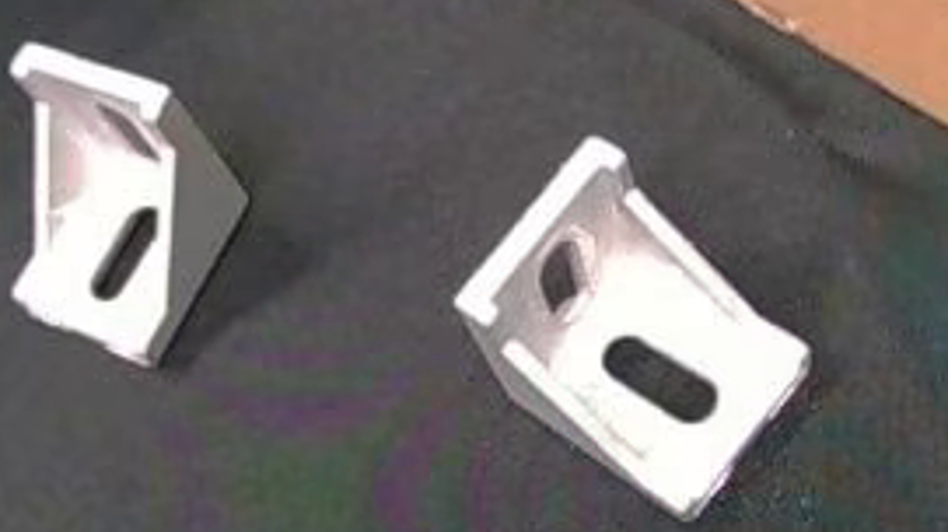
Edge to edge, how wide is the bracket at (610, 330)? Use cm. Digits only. 3.6
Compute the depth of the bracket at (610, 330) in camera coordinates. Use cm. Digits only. 23.7
